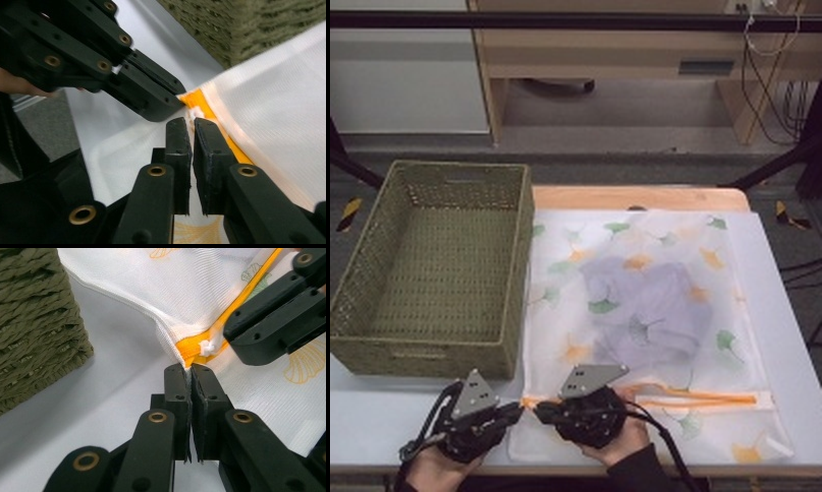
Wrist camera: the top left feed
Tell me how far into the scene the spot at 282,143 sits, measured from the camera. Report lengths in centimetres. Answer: Roughly 11.8cm.
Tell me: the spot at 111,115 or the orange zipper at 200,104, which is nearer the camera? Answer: The orange zipper at 200,104.
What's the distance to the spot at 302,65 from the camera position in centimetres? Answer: Roughly 14.0cm.
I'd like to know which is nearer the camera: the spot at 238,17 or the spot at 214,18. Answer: The spot at 238,17.
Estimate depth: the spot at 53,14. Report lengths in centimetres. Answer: Roughly 12.1cm.
